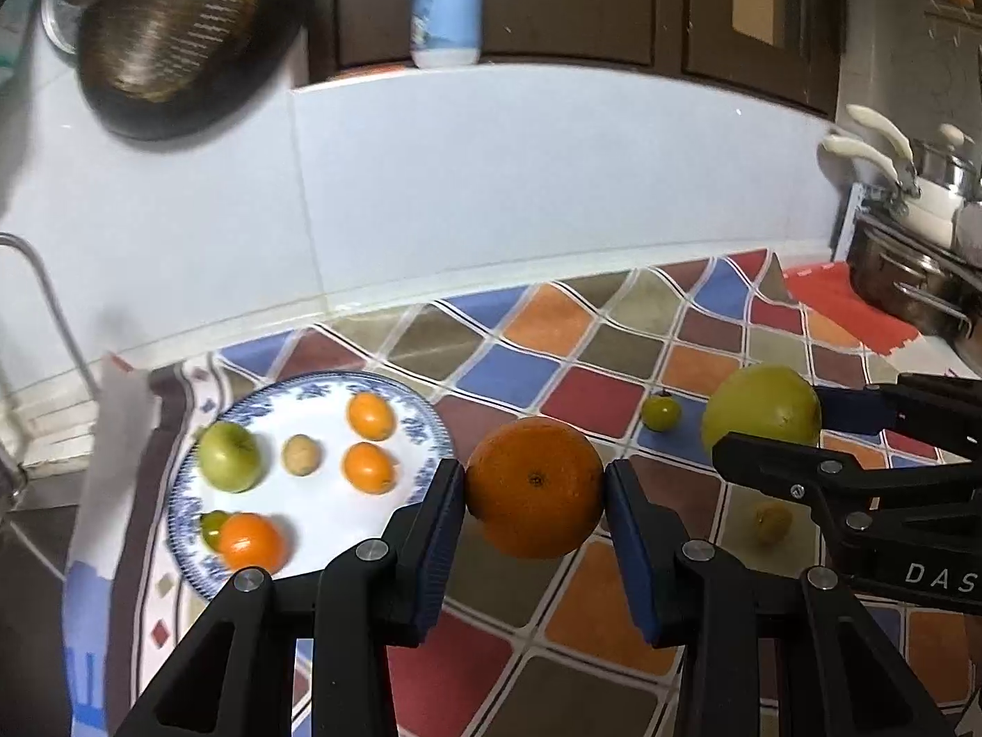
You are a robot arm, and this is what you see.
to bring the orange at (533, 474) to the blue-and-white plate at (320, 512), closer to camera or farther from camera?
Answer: farther
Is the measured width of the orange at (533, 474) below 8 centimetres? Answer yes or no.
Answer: yes
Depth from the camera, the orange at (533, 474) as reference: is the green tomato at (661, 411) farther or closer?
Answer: farther
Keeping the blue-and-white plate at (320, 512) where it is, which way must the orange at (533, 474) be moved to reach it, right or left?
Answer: left
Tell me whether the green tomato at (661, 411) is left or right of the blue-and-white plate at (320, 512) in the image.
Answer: right
